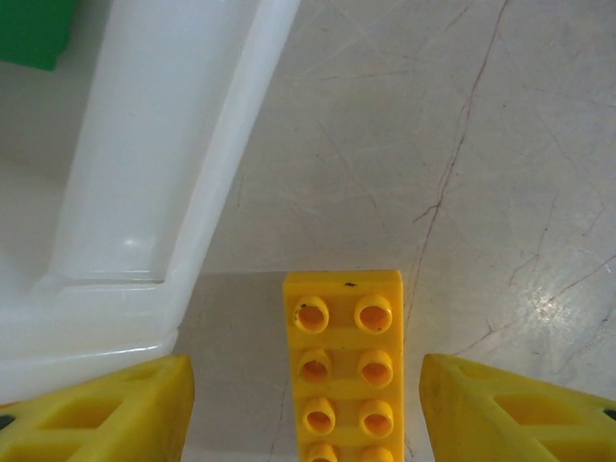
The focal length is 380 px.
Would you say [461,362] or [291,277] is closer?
[461,362]

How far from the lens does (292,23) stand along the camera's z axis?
93mm

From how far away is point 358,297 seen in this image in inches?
3.86

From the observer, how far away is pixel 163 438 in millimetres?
75

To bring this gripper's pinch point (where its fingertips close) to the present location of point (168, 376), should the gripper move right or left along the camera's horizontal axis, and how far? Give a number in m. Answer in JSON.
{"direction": "left", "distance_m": 0.029}

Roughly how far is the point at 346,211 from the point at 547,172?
0.166ft

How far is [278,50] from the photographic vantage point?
3.76 inches

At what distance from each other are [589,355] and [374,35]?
0.103 m

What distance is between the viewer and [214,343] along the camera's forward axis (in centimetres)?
12.1

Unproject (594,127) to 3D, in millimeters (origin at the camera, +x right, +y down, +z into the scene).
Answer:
(70, -25, 89)

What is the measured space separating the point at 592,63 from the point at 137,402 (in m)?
0.120

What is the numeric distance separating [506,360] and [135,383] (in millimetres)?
97

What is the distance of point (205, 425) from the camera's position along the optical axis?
0.129 metres

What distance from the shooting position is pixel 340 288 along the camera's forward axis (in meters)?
0.098

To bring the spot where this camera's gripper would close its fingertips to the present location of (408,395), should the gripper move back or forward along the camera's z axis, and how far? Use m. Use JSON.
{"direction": "forward", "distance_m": 0.021}

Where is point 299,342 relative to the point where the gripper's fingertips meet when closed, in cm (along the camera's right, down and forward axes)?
(-0.2, -0.5, 1.1)

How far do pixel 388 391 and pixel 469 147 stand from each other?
0.067 m

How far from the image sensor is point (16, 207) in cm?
10.6

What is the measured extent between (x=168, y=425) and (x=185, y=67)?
0.281 ft

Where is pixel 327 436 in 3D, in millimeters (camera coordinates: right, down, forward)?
(7, 60, 110)

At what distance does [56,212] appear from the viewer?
104mm

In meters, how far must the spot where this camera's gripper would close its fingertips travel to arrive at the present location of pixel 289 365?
0.027

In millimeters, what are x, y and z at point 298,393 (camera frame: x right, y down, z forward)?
(-1, 46, 108)

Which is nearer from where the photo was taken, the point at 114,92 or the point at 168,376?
the point at 168,376

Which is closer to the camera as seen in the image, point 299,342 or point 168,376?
point 168,376
